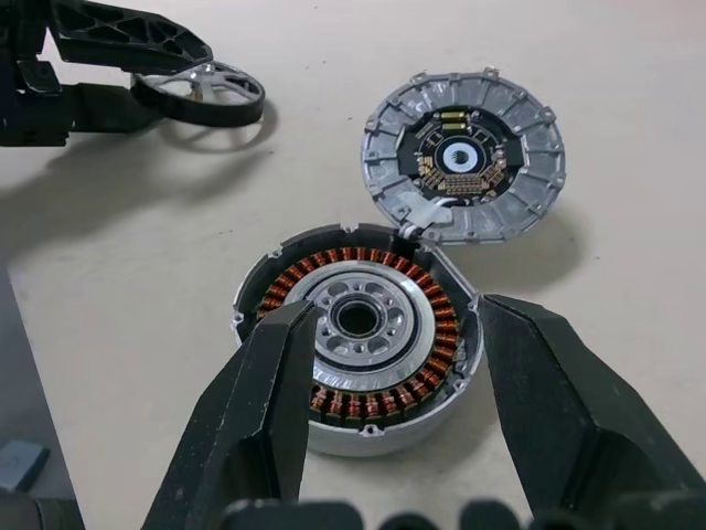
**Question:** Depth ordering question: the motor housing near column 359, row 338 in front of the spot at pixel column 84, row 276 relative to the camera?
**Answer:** yes

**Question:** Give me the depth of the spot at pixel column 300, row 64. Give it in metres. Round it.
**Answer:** approximately 0.35 metres

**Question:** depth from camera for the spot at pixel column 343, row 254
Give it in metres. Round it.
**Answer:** approximately 0.19 metres

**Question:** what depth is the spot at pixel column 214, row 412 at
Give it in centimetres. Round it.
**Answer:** approximately 7 centimetres

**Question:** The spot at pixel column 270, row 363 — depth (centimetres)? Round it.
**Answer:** approximately 7 centimetres

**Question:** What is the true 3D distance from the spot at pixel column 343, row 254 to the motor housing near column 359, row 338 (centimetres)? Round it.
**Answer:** approximately 4 centimetres

